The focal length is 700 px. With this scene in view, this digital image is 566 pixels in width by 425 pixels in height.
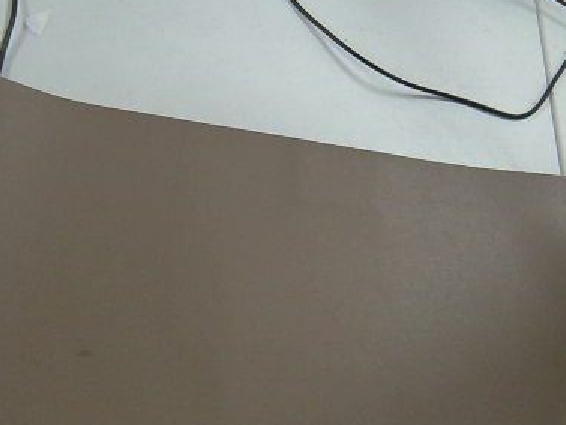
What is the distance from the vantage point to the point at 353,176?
32.6cm

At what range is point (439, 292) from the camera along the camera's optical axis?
1.001 feet

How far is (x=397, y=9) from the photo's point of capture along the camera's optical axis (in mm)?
537

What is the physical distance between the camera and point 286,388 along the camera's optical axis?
27.0 centimetres

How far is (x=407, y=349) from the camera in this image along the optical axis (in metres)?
0.29

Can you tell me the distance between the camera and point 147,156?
0.31m

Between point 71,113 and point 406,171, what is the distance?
0.16 meters

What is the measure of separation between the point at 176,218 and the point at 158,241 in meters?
0.01

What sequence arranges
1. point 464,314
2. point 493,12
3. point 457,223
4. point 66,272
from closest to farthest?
point 66,272
point 464,314
point 457,223
point 493,12

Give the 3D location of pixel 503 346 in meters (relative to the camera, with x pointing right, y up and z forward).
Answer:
(0.094, -0.057, 0.298)

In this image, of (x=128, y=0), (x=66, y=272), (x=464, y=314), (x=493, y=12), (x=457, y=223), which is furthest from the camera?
(x=493, y=12)

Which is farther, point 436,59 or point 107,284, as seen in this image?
point 436,59

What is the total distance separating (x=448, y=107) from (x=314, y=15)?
117 millimetres

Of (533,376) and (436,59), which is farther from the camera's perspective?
(436,59)

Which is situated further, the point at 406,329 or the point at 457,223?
the point at 457,223

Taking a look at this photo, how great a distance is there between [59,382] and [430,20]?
1.317 ft

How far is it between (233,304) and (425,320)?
0.08 m

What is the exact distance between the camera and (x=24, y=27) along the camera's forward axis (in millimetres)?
461

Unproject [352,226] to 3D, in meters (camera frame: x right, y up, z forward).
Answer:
(0.031, -0.006, 0.313)

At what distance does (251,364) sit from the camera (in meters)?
0.27

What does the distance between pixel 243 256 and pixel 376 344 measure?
6.6cm

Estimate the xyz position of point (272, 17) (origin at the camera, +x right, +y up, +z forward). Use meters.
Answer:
(-0.008, 0.140, 0.509)

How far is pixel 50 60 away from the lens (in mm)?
452
